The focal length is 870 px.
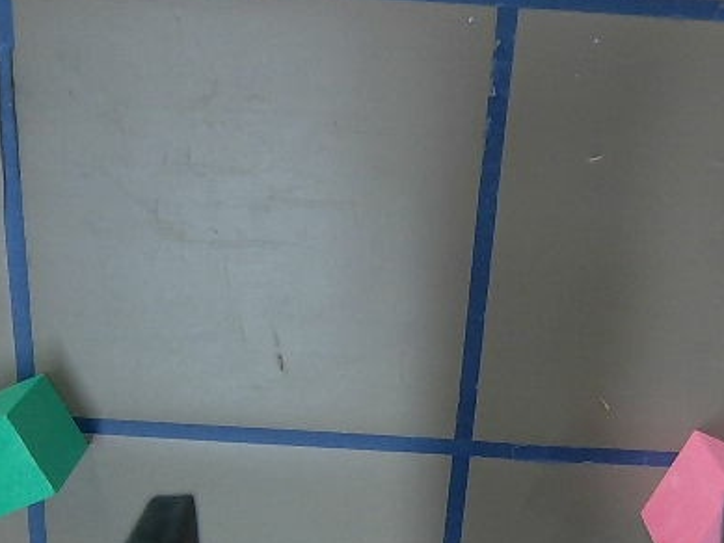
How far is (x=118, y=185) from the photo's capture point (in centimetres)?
44.2

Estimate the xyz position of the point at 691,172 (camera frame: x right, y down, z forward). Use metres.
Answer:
(0.163, -0.049, 0.427)

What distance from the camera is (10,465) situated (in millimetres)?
433

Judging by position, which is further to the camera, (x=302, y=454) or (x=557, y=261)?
(x=302, y=454)

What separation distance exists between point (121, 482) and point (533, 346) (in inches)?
9.52

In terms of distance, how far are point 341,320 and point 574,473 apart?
0.156m

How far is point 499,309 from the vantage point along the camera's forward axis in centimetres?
45.2

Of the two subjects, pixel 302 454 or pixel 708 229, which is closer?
pixel 708 229

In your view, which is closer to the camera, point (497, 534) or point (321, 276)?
point (321, 276)

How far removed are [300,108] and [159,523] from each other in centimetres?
31.8

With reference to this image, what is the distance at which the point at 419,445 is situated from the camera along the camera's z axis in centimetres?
47.7

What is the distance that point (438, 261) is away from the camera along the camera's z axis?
0.446 metres

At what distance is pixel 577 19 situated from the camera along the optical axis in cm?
40.9

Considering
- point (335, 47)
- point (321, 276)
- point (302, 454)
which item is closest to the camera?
point (335, 47)

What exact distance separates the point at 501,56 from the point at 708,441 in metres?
0.231

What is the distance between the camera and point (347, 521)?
49.3 cm

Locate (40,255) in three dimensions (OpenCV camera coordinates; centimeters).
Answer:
(-16.5, -0.8, 45.5)

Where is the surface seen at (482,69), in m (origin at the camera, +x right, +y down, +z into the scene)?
(0.058, -0.097, 0.418)

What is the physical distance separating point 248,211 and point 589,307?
0.599 ft

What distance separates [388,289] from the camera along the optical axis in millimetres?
452

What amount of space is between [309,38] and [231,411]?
0.662 feet

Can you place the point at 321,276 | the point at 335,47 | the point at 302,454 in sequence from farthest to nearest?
1. the point at 302,454
2. the point at 321,276
3. the point at 335,47

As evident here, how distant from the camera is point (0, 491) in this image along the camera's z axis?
0.438 metres
